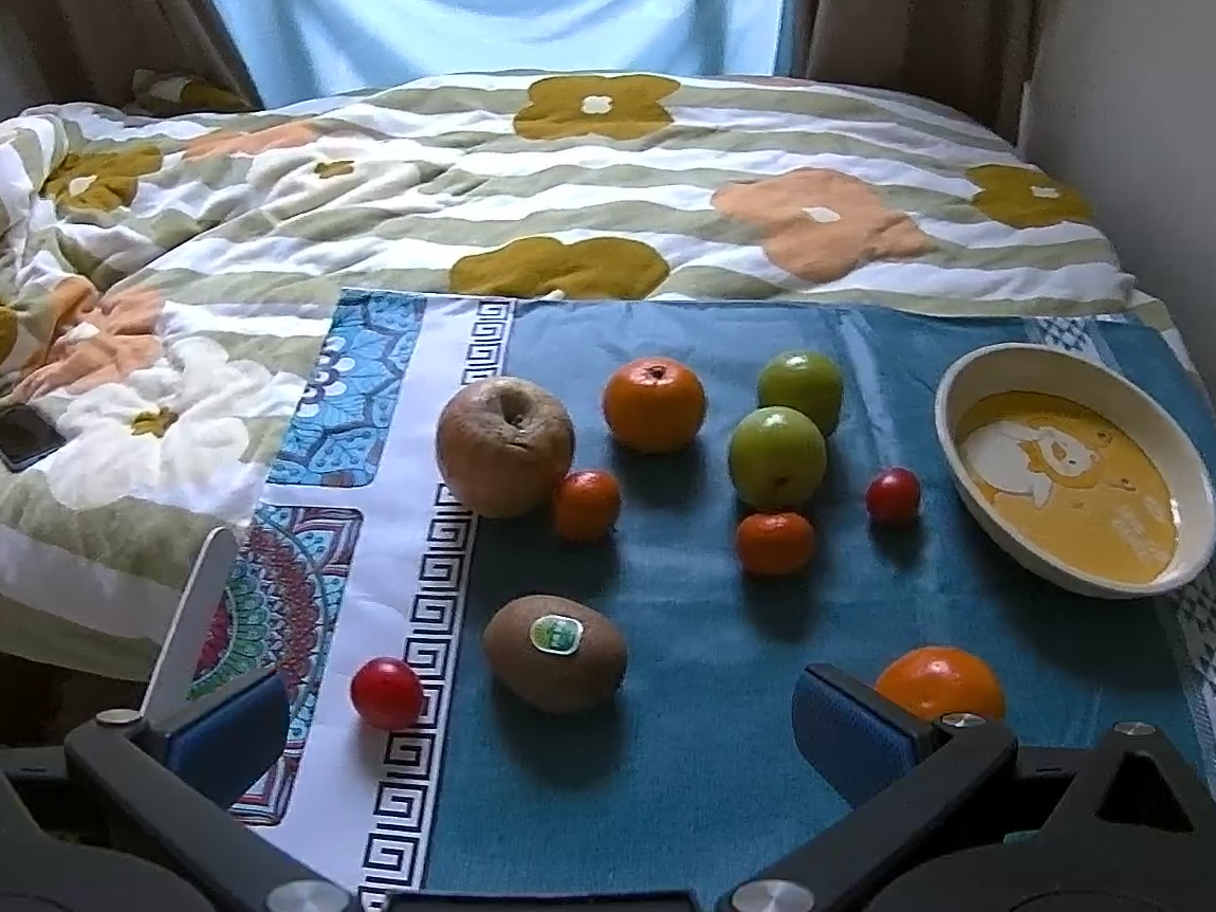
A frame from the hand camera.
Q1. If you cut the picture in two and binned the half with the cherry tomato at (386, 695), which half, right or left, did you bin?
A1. left

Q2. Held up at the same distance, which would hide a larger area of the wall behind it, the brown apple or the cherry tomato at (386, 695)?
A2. the brown apple

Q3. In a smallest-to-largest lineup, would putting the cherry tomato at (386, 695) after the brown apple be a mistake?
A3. yes

